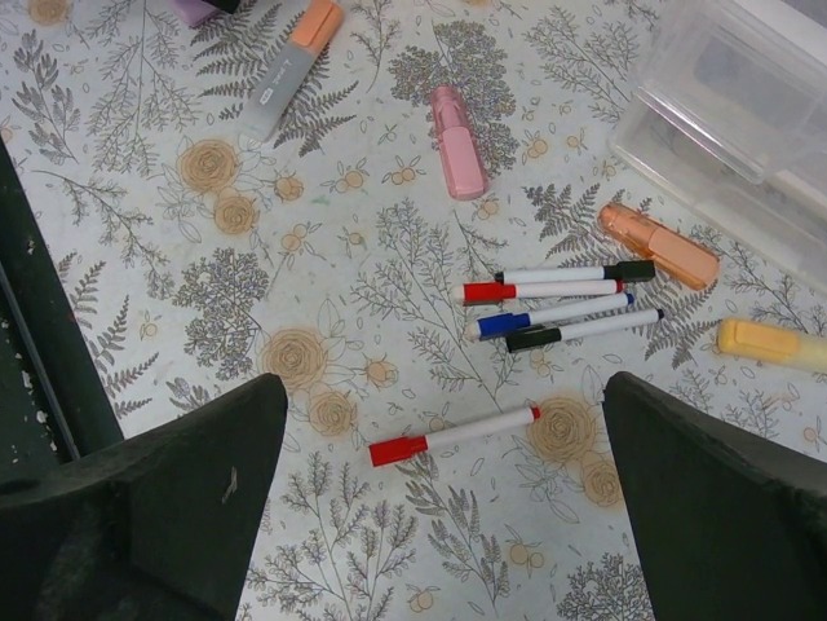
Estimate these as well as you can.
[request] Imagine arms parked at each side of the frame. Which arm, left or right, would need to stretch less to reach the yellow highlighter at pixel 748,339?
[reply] right
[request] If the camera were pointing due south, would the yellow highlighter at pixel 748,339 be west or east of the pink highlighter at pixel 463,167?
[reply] west
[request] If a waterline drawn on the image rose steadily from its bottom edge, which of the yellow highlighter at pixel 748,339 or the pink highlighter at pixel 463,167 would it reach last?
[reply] the pink highlighter
